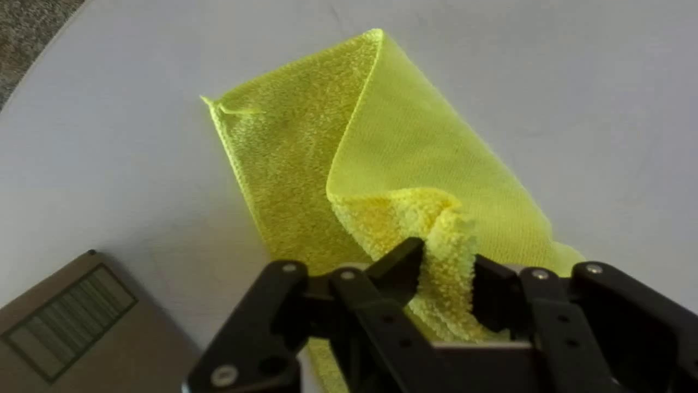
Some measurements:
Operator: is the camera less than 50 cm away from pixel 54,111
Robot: Yes.
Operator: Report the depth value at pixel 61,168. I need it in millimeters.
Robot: 271 mm.
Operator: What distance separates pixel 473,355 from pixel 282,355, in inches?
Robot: 1.8 in.
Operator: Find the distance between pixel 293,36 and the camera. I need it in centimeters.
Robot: 21.3 cm.
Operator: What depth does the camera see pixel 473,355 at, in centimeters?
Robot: 9.3 cm.
